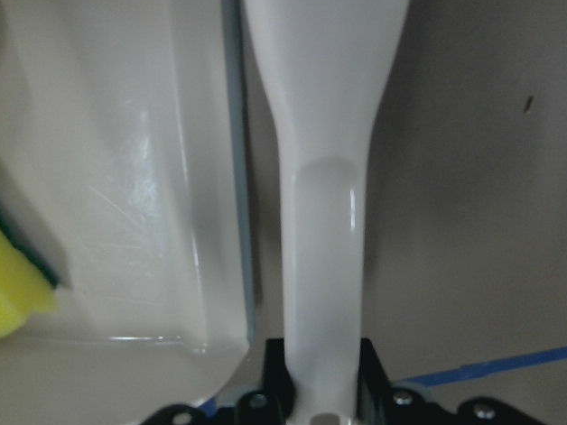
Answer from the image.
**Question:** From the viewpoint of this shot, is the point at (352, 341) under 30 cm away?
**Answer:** yep

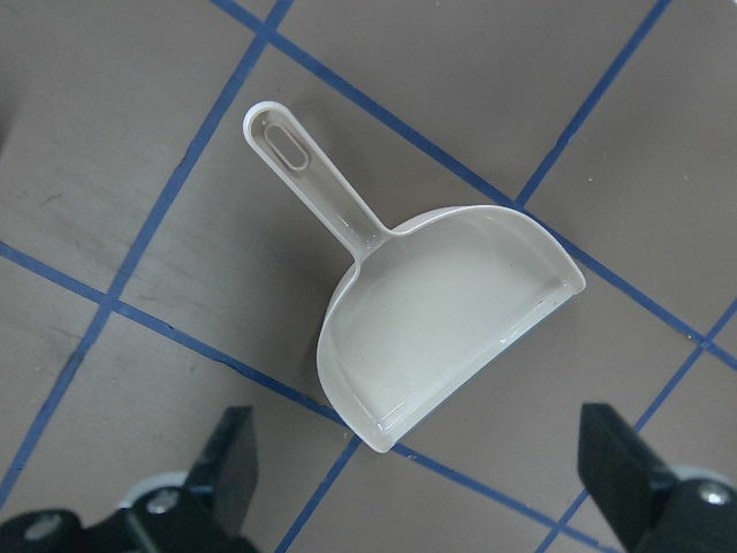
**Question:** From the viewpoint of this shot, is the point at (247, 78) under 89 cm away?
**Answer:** yep

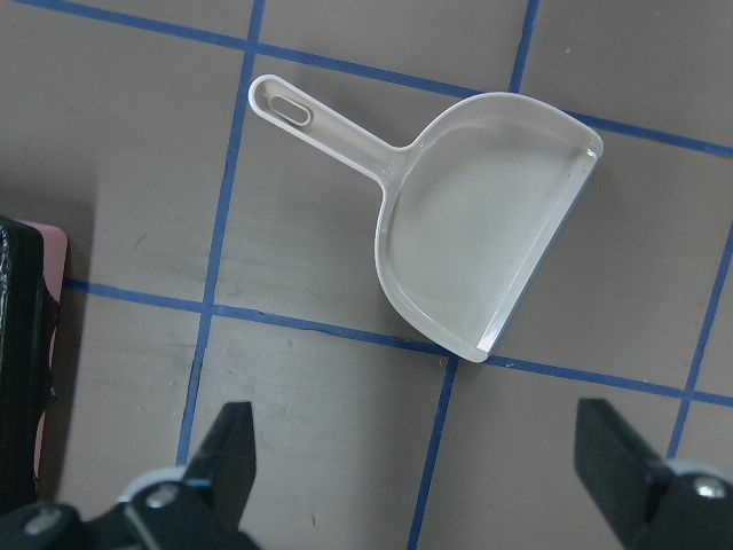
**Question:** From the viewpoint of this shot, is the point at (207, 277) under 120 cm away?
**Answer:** yep

